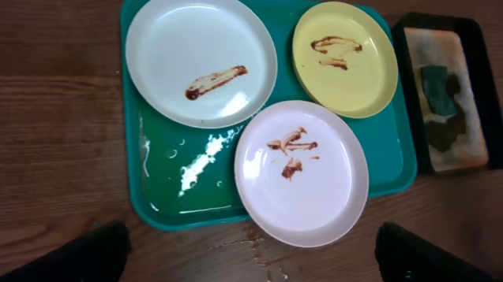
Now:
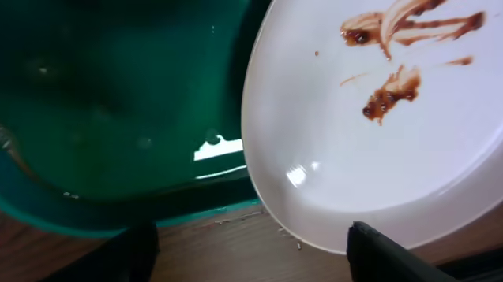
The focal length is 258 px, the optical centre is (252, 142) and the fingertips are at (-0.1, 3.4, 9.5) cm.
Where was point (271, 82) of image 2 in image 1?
[244, 159]
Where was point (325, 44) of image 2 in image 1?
[262, 148]
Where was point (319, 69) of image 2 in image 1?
[261, 156]
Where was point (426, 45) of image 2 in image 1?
[299, 151]
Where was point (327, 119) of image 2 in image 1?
[267, 178]
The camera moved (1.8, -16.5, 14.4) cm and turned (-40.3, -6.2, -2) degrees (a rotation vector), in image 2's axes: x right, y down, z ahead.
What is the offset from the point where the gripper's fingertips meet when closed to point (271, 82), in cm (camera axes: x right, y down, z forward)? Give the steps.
Same point in image 1: (244, 159)
Lens distortion: small
With the camera's turn undone = (244, 159) rotated by (40.3, 6.2, 2) degrees = (278, -49)
Disparity in y = -49 − 82 = -131 px
Pixels from centre = -49 − 142 = -191 px
Depth = (focal length × move down − pixels from centre × move ahead) ÷ disparity = (258 × (-16.5) − (-191) × 14.4) ÷ (-131) = (-4257 − (-2750.4)) ÷ (-131) = -1506.6 ÷ (-131) = 11.5 cm
Right of the camera = (x − centre x) × depth ÷ focal length = (271 − 252) × 11.5 ÷ 258 = 0.8 cm
Down from the camera = (y − centre y) × depth ÷ focal length = (82 − 142) × 11.5 ÷ 258 = -2.7 cm
Offset = (right, down, depth) − fingertips = (0.8, -2.7, 11.5) − (-0.1, 3.4, 9.5) = (0.9, -6.1, 2.0) cm
Between the fingers? no
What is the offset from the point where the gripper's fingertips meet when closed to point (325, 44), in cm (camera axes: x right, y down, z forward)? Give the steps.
Same point in image 1: (262, 148)
Lens distortion: small
With the camera's turn undone = (262, 148) rotated by (40.3, 6.2, 2) degrees = (302, -67)
Disparity in y = -67 − 44 = -111 px
Pixels from centre = -67 − 142 = -209 px
Depth = (focal length × move down − pixels from centre × move ahead) ÷ disparity = (258 × (-16.5) − (-209) × 14.4) ÷ (-111) = (-4257 − (-3009.6)) ÷ (-111) = -1247.4 ÷ (-111) = 11.2 cm
Right of the camera = (x − centre x) × depth ÷ focal length = (325 − 252) × 11.2 ÷ 258 = 3.2 cm
Down from the camera = (y − centre y) × depth ÷ focal length = (44 − 142) × 11.2 ÷ 258 = -4.3 cm
Offset = (right, down, depth) − fingertips = (3.2, -4.3, 11.2) − (-0.1, 3.4, 9.5) = (3.3, -7.7, 1.7) cm
Between the fingers? no
